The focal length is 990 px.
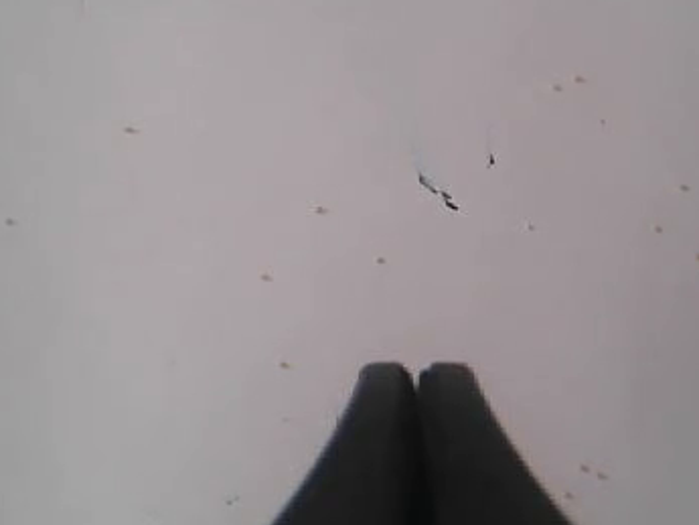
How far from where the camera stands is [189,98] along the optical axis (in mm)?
271

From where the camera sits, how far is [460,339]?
27.0cm

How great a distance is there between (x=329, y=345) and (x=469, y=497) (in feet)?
0.617

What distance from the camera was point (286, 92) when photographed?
0.878ft

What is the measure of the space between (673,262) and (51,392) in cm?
17.2

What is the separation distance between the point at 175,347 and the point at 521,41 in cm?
12.5

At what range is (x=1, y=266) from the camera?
0.282 metres

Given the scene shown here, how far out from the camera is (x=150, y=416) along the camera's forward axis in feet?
0.926

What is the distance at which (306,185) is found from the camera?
0.270m

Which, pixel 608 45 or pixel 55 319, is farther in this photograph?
pixel 55 319

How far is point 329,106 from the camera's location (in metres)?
0.267

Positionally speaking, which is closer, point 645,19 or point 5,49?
point 645,19

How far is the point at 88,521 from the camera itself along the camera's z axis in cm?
28.8

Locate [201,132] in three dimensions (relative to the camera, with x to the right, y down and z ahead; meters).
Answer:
(-0.040, -0.035, 0.271)

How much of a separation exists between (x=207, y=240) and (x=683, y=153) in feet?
0.425

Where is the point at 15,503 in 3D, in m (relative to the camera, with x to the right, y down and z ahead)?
(-0.092, 0.066, 0.289)

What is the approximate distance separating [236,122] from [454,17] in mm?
66

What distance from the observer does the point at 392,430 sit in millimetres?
99

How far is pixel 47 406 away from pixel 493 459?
216 millimetres

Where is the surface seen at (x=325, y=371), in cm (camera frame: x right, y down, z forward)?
(-0.6, 2.9, 27.5)
